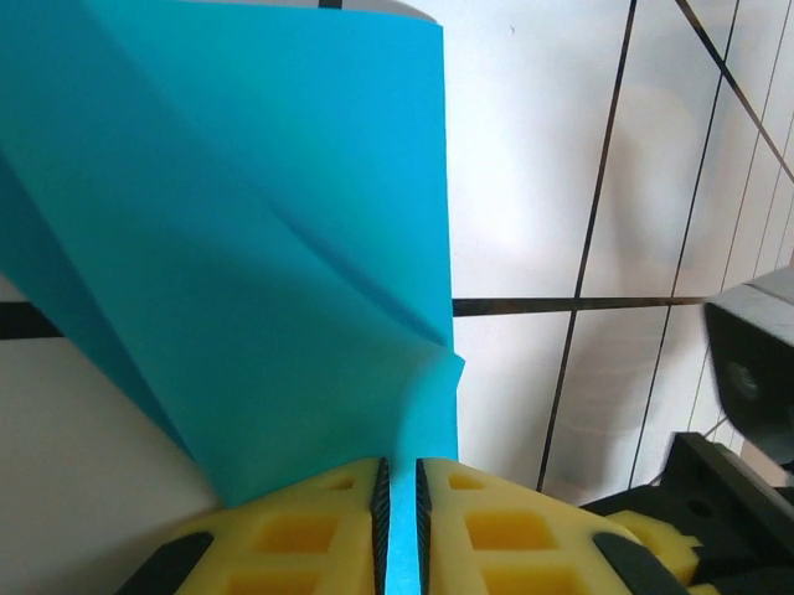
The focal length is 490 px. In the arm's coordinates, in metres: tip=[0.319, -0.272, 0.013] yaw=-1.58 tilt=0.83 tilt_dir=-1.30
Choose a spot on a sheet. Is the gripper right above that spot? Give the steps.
Sheet: pixel (248, 248)
Going straight down, the gripper lands at: (391, 472)
Error right in the picture ≈ -0.025 m
Error up in the picture ≈ 0.047 m
Picture right, in the arm's axes = (cos(yaw), sin(yaw)) = (cos(-1.58), sin(-1.58)) = (-0.009, -1.000)
Picture up, in the arm's axes = (-sin(yaw), cos(yaw)) = (1.000, -0.009)
Move = error right · picture right + error up · picture up = -0.025 · (-0.009, -1.000) + 0.047 · (1.000, -0.009) = (0.047, 0.025) m
New position = tip + move = (0.319, -0.272) + (0.047, 0.025) = (0.366, -0.247) m
Length of the move = √(0.047² + 0.025²) = 0.053 m
Lined up (within 0.02 m)? 0.053 ≥ 0.02, so no
